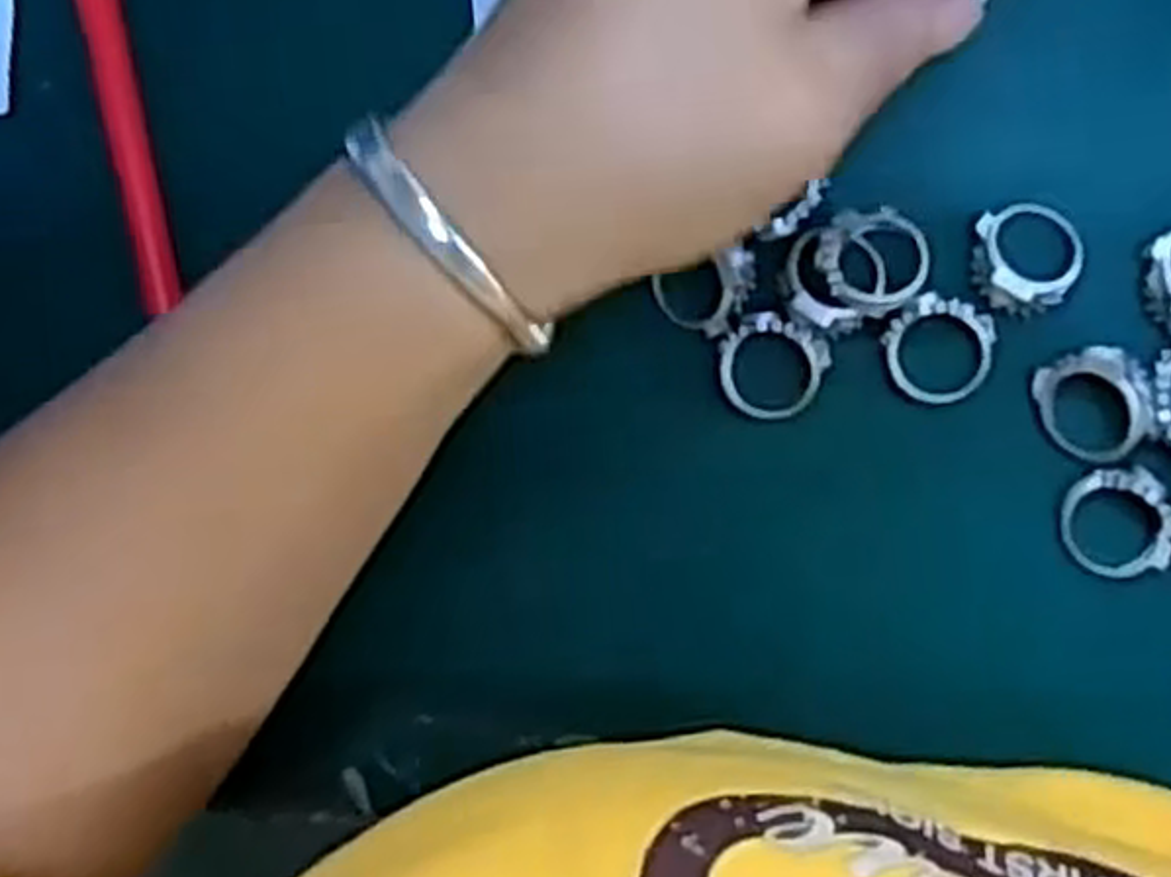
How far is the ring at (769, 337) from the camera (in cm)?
31.1
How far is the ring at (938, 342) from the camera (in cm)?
30.4
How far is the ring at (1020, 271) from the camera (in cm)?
30.1
